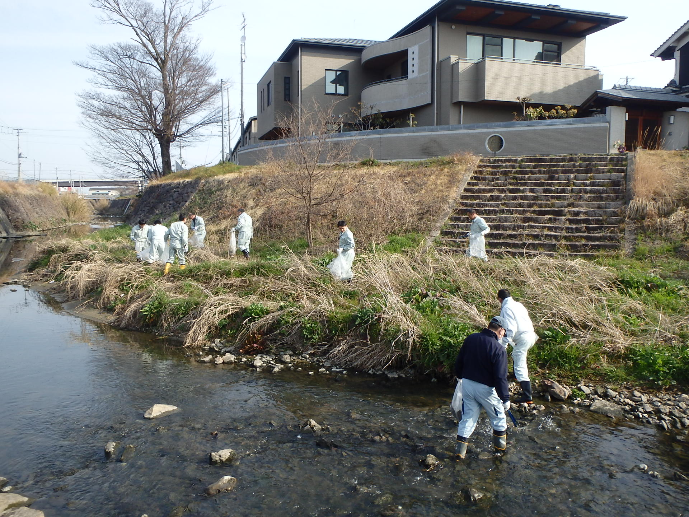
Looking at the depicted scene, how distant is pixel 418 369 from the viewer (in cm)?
874

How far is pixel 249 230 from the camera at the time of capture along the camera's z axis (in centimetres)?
1545

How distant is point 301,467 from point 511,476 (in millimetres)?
2345

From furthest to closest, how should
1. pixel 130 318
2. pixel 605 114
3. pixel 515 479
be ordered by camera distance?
pixel 605 114 → pixel 130 318 → pixel 515 479

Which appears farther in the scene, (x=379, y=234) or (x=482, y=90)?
(x=482, y=90)

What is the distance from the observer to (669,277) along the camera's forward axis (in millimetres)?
10586

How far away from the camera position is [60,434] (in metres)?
6.63

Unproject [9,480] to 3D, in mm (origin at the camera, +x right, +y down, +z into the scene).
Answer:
(-3683, 2443, 5637)

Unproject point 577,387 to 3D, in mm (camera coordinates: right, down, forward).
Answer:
(3559, 1962, 7809)

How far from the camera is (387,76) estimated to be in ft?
98.1

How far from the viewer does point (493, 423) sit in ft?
19.5

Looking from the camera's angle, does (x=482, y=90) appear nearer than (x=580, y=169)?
No

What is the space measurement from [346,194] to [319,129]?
8.23 feet

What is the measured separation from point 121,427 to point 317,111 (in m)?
14.7

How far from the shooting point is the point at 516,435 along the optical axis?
6551 mm

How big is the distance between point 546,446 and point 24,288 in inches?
650

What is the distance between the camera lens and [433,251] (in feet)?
39.4

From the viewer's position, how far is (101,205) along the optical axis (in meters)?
53.3

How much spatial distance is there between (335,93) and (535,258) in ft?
71.3

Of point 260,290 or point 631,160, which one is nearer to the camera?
point 260,290

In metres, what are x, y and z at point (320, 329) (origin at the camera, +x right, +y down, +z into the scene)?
(-0.46, 1.37, 9.83)

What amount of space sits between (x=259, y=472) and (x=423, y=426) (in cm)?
229

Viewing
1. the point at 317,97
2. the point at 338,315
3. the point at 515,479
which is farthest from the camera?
the point at 317,97
